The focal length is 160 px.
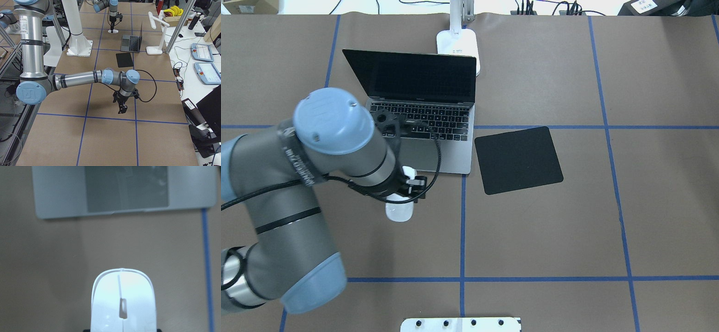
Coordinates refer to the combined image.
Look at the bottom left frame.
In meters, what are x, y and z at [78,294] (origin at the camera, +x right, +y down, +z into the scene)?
(-0.057, 0.079, 0.286)

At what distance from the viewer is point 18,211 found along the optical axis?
0.898 feet

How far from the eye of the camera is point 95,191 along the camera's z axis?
27.0 centimetres

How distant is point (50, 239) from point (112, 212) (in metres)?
0.117

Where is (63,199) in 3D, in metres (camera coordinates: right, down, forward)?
(-0.079, -0.083, 0.270)

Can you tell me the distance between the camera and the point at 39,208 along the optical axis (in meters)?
0.270

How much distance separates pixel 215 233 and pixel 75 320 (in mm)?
299

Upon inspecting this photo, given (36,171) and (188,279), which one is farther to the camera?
(188,279)

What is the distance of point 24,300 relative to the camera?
11.14 inches

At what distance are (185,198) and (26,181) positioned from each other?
0.899 feet

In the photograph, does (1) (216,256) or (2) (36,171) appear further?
(1) (216,256)

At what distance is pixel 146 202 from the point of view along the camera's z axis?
0.275 metres

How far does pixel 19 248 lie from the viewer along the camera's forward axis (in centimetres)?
27.8

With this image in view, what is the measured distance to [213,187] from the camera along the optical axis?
279mm

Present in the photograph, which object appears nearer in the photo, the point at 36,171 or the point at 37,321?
the point at 36,171

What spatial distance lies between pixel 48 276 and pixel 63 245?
60mm

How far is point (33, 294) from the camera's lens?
0.283 metres
